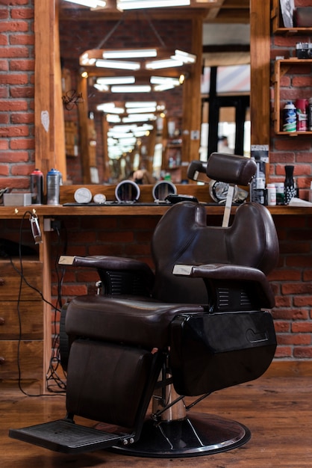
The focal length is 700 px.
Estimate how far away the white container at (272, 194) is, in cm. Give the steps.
Edges: (271, 183), (272, 205)
Real span ≈ 11.6 cm
Apparent span = √((272 − 271)² + (205 − 183)²) = 22 px
Depth = focal length × real span ÷ apparent span = 700 × 11.6 ÷ 22 = 369.1 cm
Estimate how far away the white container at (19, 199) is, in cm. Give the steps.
Edges: (2, 199), (32, 199)
Real span ≈ 14.6 cm
Apparent span = 32 − 2 = 30 px
Depth = focal length × real span ÷ apparent span = 700 × 14.6 ÷ 30 = 340.7 cm
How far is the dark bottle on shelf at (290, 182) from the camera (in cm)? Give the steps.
Edges: (288, 165), (288, 204)
Real span ≈ 21.0 cm
Apparent span = 204 − 165 = 39 px
Depth = focal length × real span ÷ apparent span = 700 × 21.0 ÷ 39 = 376.9 cm
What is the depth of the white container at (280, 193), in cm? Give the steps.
Edges: (279, 182), (280, 205)
Real span ≈ 12.0 cm
Apparent span = √((280 − 279)² + (205 − 182)²) = 23 px
Depth = focal length × real span ÷ apparent span = 700 × 12.0 ÷ 23 = 365.2 cm
